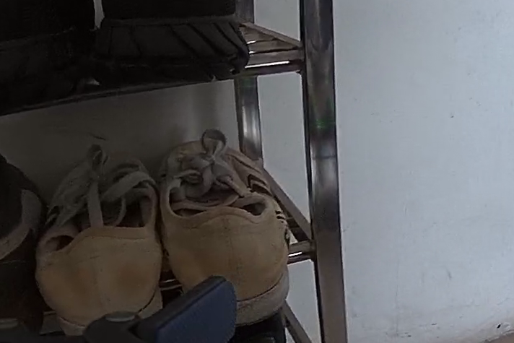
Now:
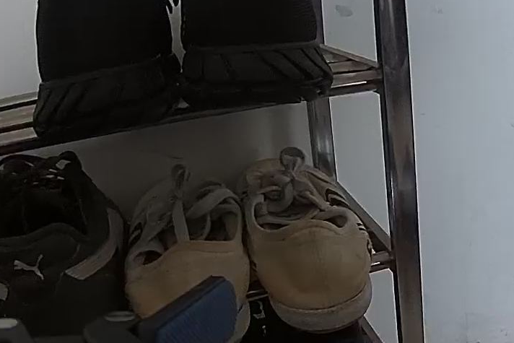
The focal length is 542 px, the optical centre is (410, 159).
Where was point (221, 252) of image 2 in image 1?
[132, 238]
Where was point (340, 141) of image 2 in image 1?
[267, 124]
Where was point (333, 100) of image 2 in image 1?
[260, 81]
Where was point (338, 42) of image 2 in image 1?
[267, 22]
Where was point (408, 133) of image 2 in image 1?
[330, 117]
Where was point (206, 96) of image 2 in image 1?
[114, 72]
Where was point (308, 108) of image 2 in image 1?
[235, 89]
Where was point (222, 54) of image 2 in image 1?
[131, 27]
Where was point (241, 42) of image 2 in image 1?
[152, 14]
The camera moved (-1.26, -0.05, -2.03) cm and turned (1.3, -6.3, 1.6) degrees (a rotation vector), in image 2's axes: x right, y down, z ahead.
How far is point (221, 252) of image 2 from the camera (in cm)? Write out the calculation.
In image 1: (132, 238)
Lens distortion: too large to triangulate
Depth ≈ 33.1 cm
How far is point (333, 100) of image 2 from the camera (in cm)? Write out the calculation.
In image 1: (260, 81)
Lens distortion: too large to triangulate
Depth ≈ 59.3 cm
